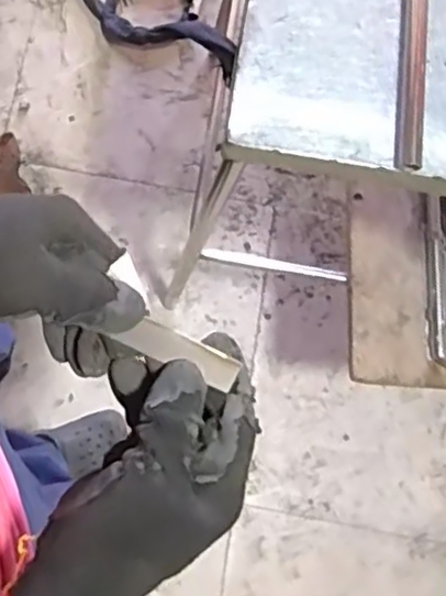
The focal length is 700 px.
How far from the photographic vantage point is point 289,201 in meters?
1.546

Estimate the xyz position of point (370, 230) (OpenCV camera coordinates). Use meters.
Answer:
(0.214, -0.102, 1.038)

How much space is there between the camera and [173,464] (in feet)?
1.220

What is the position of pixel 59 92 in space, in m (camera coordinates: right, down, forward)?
(-0.369, -0.464, 1.508)

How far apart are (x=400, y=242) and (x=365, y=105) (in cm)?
45.5

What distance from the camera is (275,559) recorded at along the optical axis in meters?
1.434

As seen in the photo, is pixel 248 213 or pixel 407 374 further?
pixel 248 213

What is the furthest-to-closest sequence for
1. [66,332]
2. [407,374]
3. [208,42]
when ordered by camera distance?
[208,42]
[407,374]
[66,332]

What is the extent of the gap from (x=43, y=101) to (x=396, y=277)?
895 mm

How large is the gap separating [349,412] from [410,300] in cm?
49.7

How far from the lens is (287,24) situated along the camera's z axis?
62.2 cm

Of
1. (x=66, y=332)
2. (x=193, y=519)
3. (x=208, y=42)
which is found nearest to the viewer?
(x=193, y=519)

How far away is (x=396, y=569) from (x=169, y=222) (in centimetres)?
80.2

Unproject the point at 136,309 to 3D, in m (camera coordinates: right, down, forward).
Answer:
(-0.049, 0.006, 0.391)

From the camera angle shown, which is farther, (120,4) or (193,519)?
(120,4)

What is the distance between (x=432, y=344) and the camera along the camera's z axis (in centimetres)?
102.4

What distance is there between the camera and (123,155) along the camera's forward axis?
149.4 centimetres

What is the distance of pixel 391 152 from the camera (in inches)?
23.77

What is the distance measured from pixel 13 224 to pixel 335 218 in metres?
1.248

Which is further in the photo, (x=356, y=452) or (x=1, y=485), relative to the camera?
(x=356, y=452)

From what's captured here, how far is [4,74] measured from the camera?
150.5 centimetres

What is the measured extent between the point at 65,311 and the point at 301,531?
3.882ft

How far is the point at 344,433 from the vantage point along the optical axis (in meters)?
1.466
